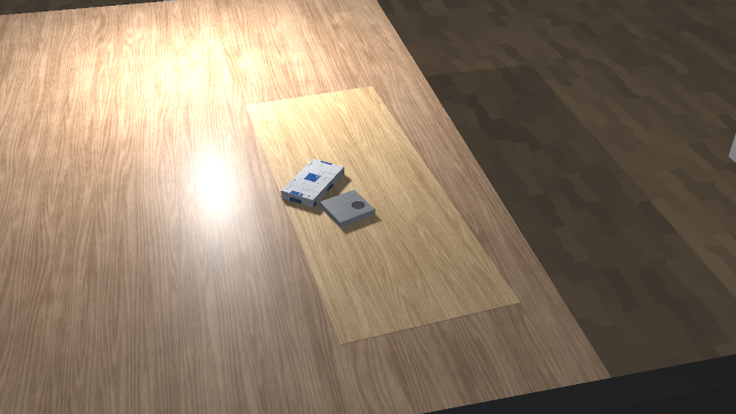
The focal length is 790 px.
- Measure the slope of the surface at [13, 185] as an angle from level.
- approximately 0 degrees
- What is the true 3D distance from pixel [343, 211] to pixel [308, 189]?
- approximately 7cm
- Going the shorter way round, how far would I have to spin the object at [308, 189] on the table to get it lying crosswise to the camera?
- approximately 64 degrees
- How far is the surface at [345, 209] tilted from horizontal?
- approximately 1 degree
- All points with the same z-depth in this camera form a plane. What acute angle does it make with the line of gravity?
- approximately 37 degrees
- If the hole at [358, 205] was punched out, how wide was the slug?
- approximately 2cm
